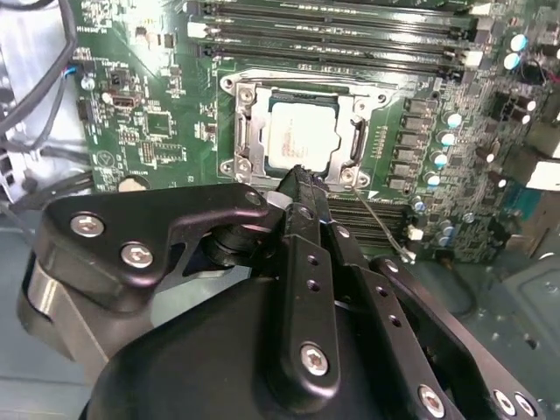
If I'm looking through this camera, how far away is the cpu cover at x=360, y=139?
~8.6 inches
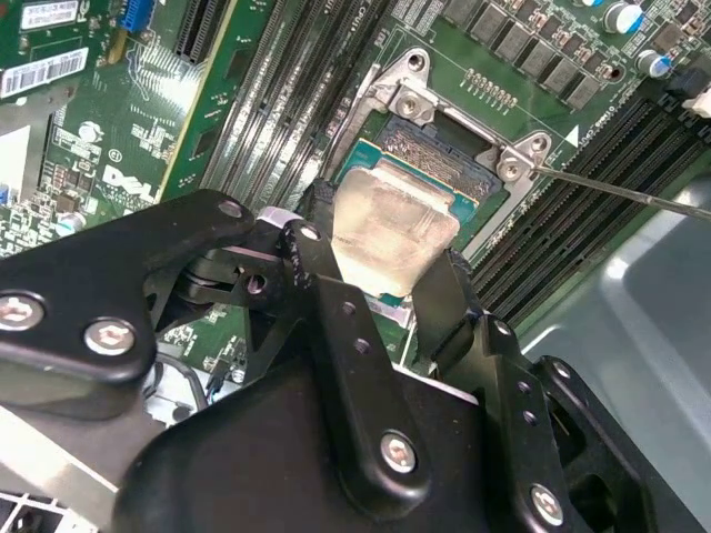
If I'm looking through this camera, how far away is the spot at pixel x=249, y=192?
~7.0 inches
